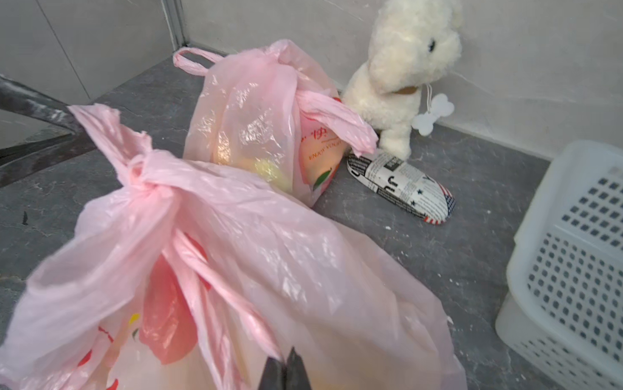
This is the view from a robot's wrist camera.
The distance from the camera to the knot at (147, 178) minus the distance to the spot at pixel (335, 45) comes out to -46 cm.
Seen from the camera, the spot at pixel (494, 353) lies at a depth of 31 cm.
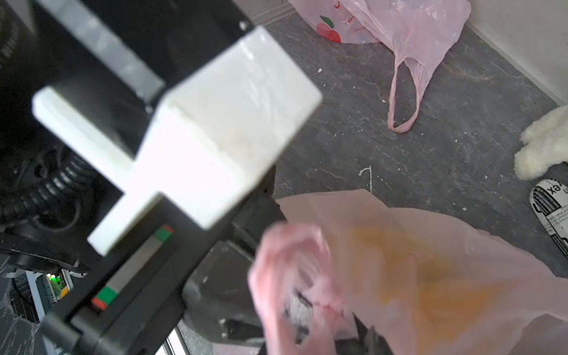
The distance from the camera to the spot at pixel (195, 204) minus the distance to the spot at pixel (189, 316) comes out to -5 cm.
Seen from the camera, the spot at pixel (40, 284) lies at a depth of 44 cm.
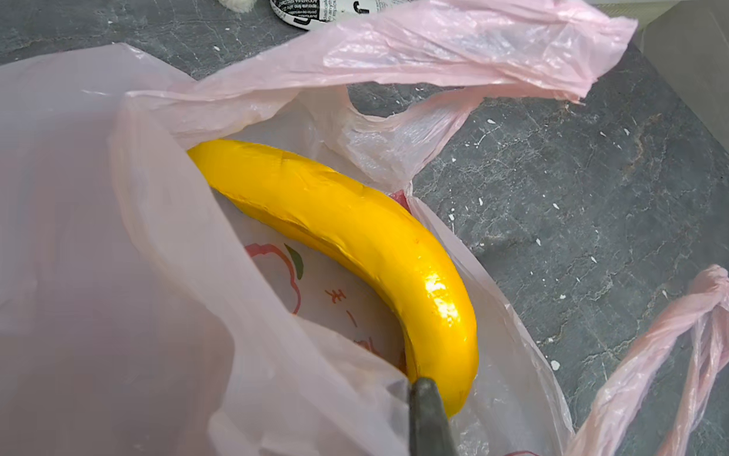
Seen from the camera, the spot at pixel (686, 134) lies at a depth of 50 cm.
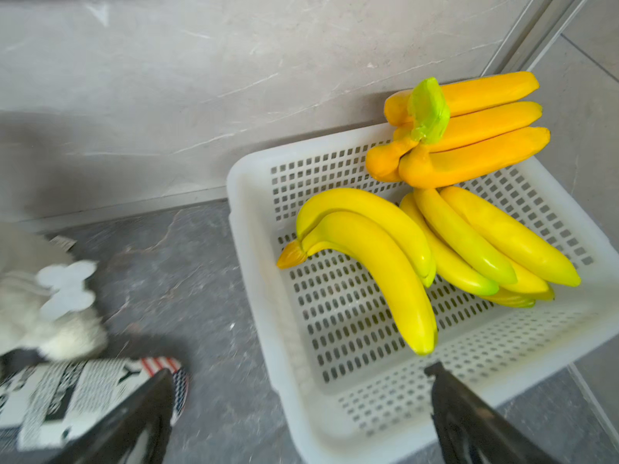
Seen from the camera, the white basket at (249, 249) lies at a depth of 22 cm.
